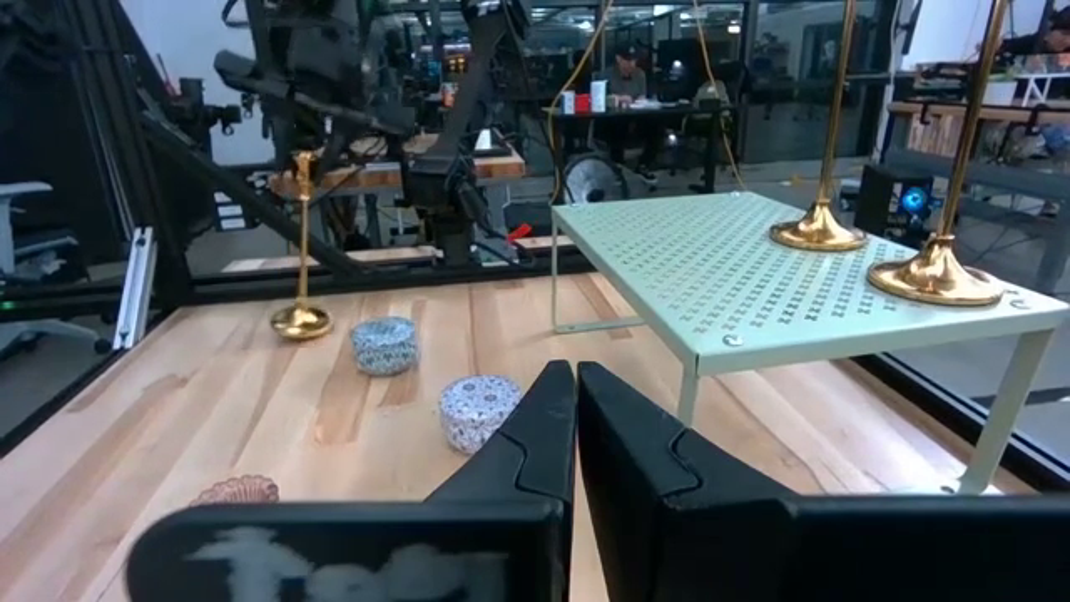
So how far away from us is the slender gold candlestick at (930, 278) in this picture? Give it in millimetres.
304
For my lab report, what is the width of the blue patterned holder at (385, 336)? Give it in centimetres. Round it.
6
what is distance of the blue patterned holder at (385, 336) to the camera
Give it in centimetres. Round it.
51
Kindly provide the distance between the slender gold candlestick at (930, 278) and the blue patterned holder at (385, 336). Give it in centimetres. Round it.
42
